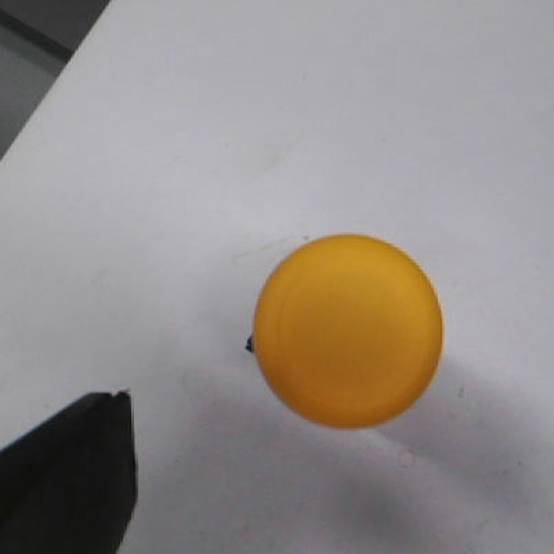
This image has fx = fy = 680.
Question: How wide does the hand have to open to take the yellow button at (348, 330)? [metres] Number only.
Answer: 0.038

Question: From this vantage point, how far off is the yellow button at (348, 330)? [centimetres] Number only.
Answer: 13.5

